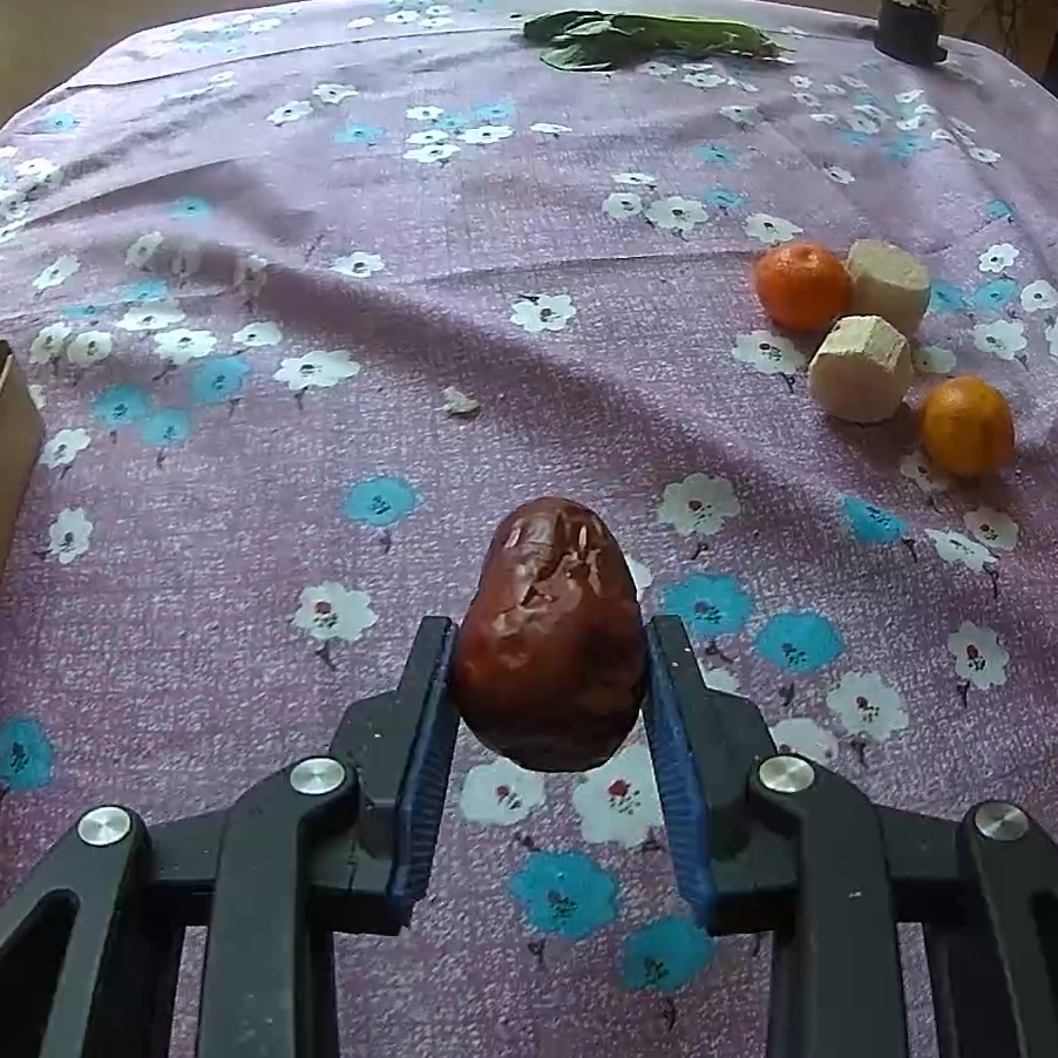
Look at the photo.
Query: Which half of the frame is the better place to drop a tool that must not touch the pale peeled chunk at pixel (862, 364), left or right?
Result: Left
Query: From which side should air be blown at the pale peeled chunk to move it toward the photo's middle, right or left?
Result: Right
